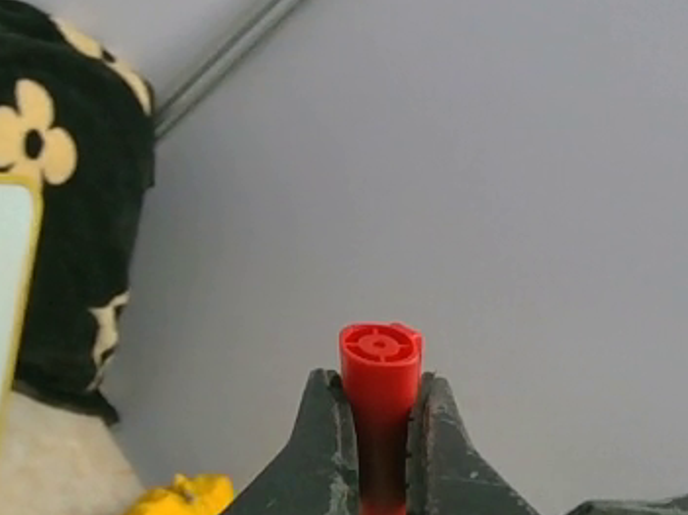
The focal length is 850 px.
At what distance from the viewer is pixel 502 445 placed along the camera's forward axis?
82.1 cm

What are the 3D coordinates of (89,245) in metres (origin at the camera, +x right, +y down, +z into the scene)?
(-0.223, -0.010, 0.757)

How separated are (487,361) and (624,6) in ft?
1.252

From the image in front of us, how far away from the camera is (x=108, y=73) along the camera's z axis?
0.823 m

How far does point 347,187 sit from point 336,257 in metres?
0.078

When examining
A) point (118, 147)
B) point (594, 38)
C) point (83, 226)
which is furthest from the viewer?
point (594, 38)

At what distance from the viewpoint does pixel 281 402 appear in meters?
0.916

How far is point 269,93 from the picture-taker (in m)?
0.979

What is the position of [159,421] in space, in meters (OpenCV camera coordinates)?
(-0.208, 0.187, 0.967)

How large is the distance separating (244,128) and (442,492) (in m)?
0.918

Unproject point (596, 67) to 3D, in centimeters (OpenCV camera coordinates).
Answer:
(25.4, -19.1, 84.3)

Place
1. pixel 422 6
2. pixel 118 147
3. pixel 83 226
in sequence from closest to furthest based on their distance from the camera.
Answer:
1. pixel 83 226
2. pixel 118 147
3. pixel 422 6

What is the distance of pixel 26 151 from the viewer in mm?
658

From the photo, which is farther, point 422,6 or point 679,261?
point 422,6

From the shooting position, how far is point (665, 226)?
31.36 inches

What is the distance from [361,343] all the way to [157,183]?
92.1 centimetres

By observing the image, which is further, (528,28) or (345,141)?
(345,141)

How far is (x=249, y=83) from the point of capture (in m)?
0.989

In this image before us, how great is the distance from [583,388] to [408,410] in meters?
0.720

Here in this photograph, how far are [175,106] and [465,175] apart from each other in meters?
0.359

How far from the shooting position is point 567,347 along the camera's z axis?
2.668 ft

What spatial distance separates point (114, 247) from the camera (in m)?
0.797

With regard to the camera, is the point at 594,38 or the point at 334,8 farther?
the point at 334,8
